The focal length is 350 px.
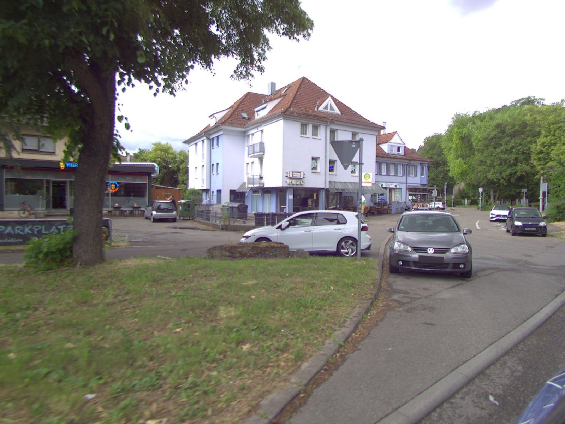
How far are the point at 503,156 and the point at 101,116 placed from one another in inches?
2609

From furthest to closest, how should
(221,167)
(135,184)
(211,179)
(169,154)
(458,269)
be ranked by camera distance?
(169,154) → (211,179) → (221,167) → (135,184) → (458,269)

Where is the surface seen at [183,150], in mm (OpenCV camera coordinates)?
(-14449, -8556, 50520)

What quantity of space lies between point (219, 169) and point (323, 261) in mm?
31156

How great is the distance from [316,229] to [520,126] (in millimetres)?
60220

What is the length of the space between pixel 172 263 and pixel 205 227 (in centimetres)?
1328

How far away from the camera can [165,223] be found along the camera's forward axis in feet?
74.6

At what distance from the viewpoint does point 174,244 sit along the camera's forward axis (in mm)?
13319

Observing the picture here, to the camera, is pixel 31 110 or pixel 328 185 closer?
pixel 31 110

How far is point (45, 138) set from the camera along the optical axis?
30.1 feet

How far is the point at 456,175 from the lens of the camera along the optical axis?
7863 cm

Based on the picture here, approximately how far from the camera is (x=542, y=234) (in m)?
18.2

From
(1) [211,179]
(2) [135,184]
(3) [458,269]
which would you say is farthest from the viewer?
(1) [211,179]

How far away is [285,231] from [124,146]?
16.8 ft

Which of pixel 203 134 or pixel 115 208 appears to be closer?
pixel 115 208

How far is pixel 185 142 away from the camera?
4552 cm

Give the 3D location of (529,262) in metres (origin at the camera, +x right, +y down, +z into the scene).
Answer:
(6.84, 1.35, 9.87)

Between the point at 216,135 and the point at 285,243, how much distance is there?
100ft

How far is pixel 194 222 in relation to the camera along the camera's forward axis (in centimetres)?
2374

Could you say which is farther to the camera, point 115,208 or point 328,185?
point 328,185

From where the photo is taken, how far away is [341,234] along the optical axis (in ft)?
35.3

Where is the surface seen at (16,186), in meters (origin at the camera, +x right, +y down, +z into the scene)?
(-21.49, -1.96, 27.93)

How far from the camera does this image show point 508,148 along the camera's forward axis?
201 ft
